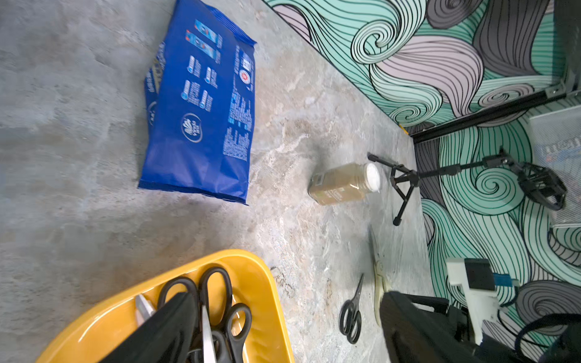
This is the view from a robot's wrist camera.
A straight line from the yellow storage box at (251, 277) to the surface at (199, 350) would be 0.07 metres long.
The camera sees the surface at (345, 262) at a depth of 0.39 metres.
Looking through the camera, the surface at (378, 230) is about 0.50 metres away.
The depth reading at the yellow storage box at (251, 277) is 0.21 metres.
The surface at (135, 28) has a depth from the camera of 0.22 metres.
